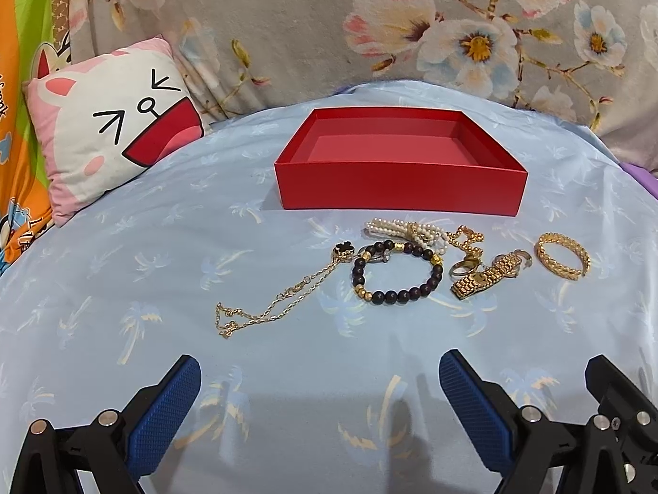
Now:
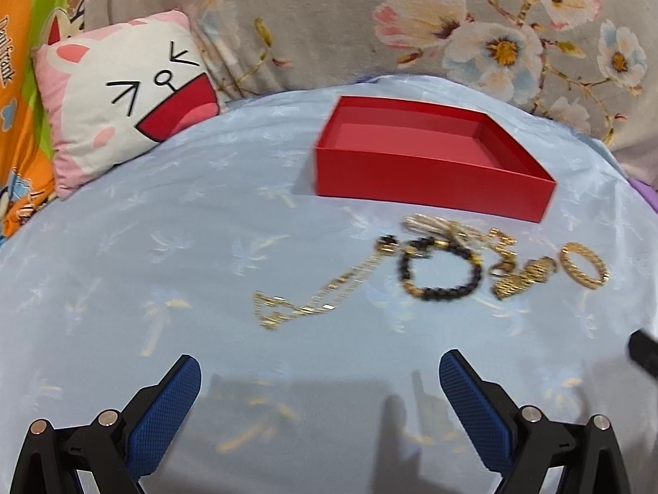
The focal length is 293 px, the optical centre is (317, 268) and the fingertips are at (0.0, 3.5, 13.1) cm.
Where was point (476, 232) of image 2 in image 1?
[437, 232]
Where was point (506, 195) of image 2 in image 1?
[476, 191]
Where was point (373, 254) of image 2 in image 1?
[331, 262]
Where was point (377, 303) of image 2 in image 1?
[328, 309]
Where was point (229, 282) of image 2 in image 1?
[195, 296]
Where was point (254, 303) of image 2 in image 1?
[215, 314]
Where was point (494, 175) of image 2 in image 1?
[463, 172]
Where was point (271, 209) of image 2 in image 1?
[240, 226]
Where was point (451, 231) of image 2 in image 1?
[412, 233]
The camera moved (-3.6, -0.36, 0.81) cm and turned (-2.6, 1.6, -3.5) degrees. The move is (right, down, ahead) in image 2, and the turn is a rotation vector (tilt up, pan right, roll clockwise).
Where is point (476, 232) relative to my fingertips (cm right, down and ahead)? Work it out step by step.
In image 1: (437, 232)
Lens distortion: too large to triangulate
Depth by eye ≈ 20.9 cm
Right of the camera ≈ 12.7 cm
Down from the camera ≈ -2.9 cm
From the fingertips = (right, down, depth) − fingertips = (12.7, -2.9, 20.9) − (0.0, 3.5, 13.1) = (12.7, -6.4, 7.8) cm
Would the fingertips close on that exact spot? no
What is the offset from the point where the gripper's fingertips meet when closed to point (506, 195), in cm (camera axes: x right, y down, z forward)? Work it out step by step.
In image 1: (476, 191)
Lens distortion: too large to triangulate
Depth by eye ≈ 22.8 cm
Right of the camera ≈ 17.7 cm
Down from the camera ≈ -6.8 cm
From the fingertips = (right, down, depth) − fingertips = (17.7, -6.8, 22.8) − (0.0, 3.5, 13.1) = (17.7, -10.3, 9.7) cm
Would the fingertips close on that exact spot? no
